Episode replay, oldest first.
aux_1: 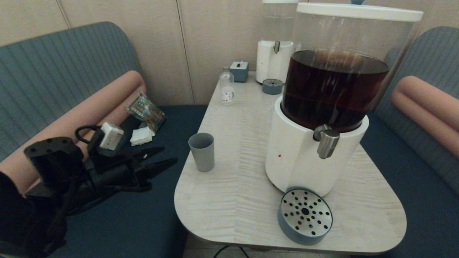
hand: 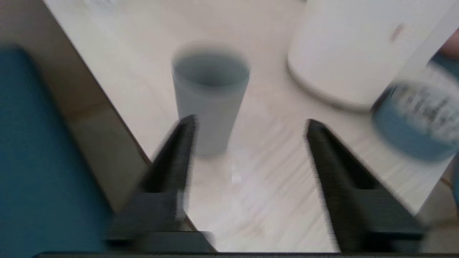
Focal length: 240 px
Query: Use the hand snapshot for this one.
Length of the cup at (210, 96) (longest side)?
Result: about 120mm
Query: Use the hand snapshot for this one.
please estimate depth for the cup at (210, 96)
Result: about 205mm
